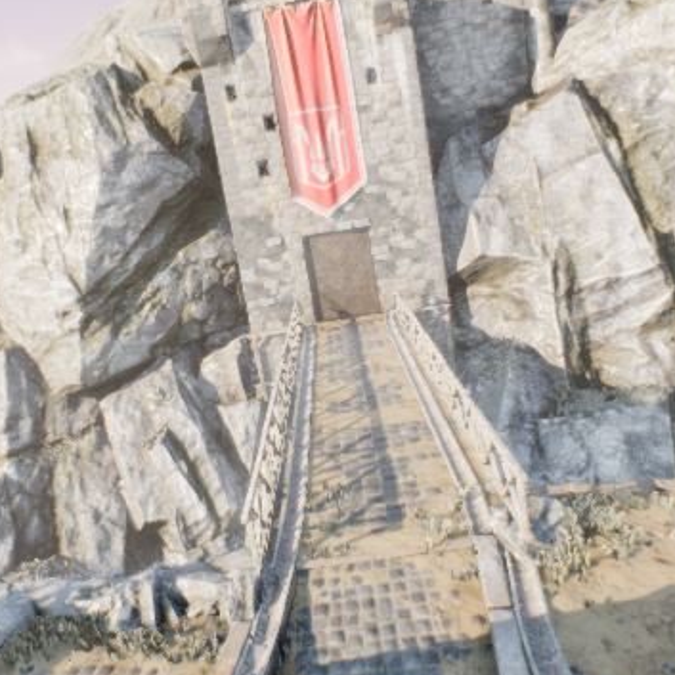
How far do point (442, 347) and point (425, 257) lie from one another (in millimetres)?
4185

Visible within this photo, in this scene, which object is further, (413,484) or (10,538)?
(10,538)

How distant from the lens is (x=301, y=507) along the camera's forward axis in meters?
12.0

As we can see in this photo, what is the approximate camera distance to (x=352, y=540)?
10849 millimetres

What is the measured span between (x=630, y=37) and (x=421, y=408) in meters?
19.9

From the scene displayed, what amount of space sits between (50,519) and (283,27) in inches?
909

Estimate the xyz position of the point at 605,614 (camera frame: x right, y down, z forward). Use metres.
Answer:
(3.47, 3.60, 8.61)

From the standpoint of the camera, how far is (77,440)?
27792 mm

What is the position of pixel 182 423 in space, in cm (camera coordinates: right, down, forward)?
(-697, 375, 2709)

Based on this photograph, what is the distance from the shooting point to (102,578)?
35.0ft

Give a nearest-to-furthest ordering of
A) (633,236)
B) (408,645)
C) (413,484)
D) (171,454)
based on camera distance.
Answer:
(408,645) → (413,484) → (633,236) → (171,454)

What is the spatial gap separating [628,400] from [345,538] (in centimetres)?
1620

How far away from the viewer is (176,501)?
26.5 m

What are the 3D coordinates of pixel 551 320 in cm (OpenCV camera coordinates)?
(864, -80, 2572)

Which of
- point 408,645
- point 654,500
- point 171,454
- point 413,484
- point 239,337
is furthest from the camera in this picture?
point 239,337

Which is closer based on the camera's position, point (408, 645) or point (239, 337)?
point (408, 645)

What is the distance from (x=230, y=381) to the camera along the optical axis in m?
28.9

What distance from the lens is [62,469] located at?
1070 inches

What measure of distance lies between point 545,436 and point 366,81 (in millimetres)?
16121

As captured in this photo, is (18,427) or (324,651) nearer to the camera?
(324,651)

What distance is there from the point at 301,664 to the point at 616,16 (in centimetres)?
2763

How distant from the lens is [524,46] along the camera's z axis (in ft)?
92.0

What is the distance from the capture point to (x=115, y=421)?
27502 mm
